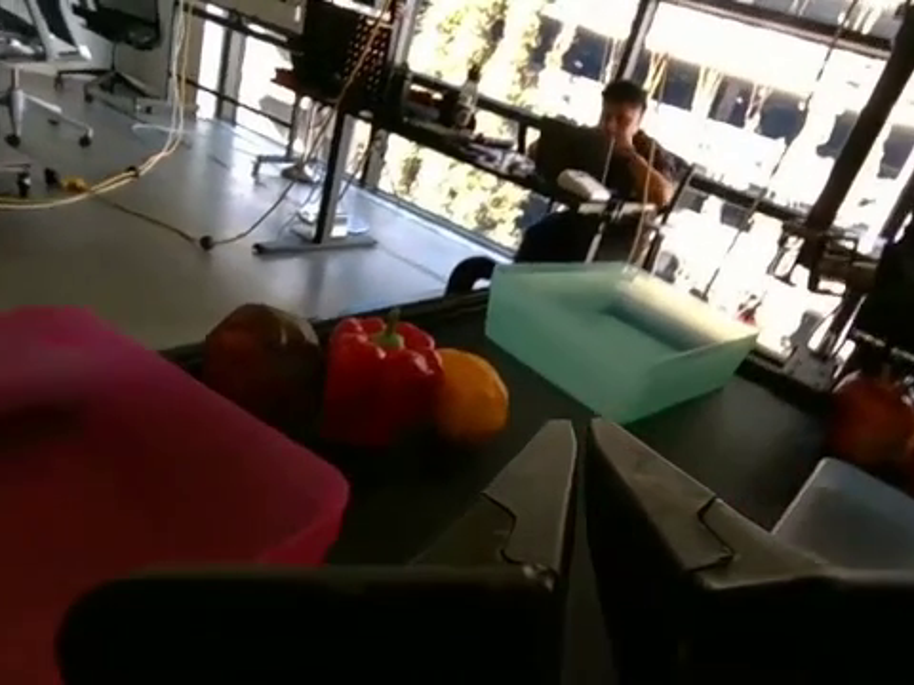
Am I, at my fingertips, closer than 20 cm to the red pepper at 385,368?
No.

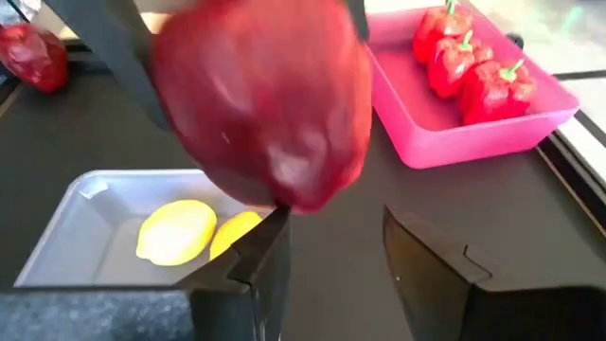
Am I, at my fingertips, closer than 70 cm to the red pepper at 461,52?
Yes.

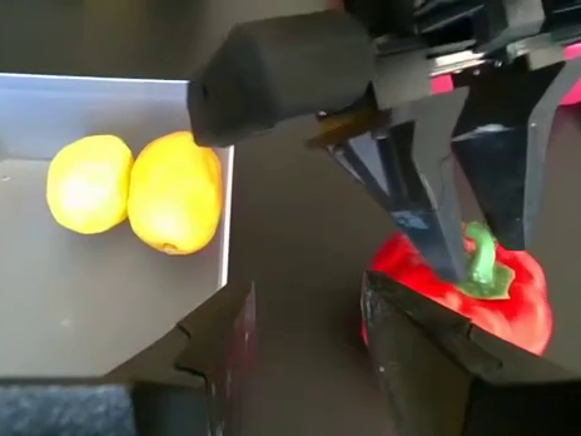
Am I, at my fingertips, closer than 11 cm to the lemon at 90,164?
No.

